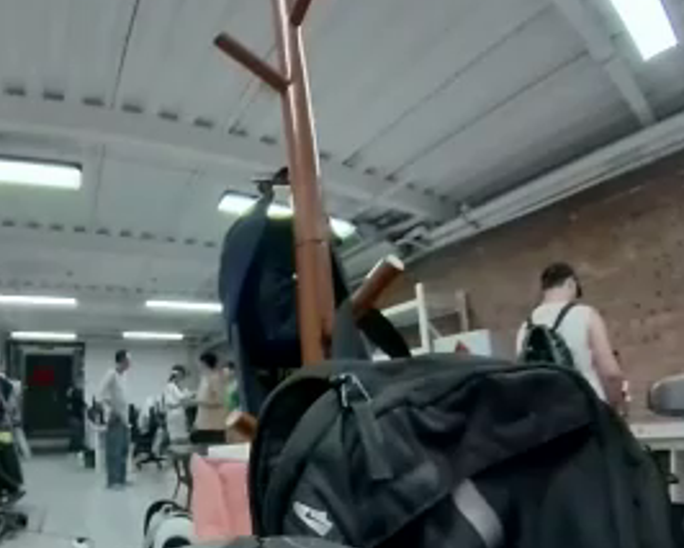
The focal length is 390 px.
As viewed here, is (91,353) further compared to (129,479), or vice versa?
(91,353)

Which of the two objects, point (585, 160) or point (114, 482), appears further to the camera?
point (114, 482)

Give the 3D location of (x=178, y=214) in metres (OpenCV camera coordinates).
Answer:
(-1.591, -0.634, 3.677)

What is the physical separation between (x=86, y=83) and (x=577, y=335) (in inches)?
119.59

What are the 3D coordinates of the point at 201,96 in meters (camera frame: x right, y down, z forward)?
(-0.834, -1.156, 2.320)

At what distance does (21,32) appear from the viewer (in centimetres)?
149.1

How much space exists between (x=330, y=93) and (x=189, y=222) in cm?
213.2

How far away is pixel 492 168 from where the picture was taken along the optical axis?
11.647 feet

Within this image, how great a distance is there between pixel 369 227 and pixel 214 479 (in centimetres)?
330.4

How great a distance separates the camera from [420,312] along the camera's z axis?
343.8 cm

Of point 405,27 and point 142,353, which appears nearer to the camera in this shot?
point 405,27

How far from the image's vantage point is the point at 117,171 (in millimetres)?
2826

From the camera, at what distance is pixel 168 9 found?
1.689 meters

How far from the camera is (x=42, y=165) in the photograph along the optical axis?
199.2 cm

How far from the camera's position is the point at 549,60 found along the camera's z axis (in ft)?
7.735

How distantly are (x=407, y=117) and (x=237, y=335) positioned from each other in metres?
2.799

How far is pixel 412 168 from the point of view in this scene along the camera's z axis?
11.369 feet

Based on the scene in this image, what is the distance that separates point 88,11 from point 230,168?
5.175 ft

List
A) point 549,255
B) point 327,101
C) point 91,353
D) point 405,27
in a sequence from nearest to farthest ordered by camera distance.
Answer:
point 405,27
point 327,101
point 549,255
point 91,353

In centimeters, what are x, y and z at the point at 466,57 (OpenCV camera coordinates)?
(78.2, -131.1, 232.5)

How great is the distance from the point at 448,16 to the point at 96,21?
5.952ft

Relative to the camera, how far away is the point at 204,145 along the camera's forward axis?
2564 millimetres

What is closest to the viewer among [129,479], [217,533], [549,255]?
[217,533]
